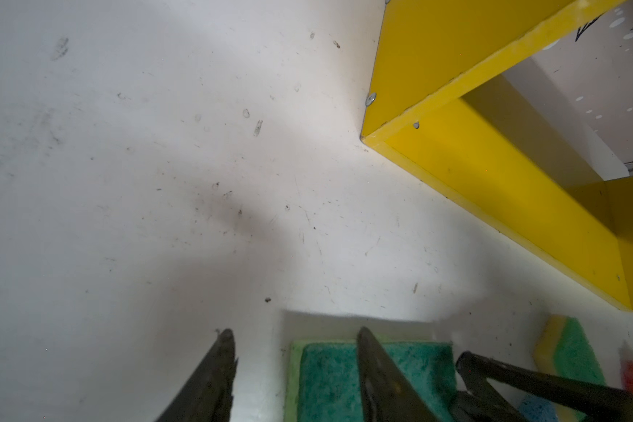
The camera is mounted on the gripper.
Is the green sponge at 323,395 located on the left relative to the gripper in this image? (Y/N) N
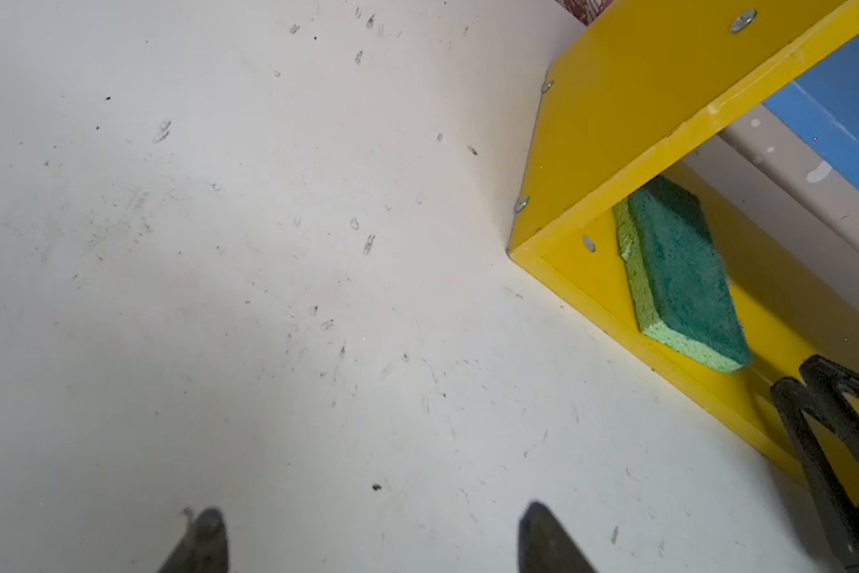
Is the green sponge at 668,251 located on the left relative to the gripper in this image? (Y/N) N
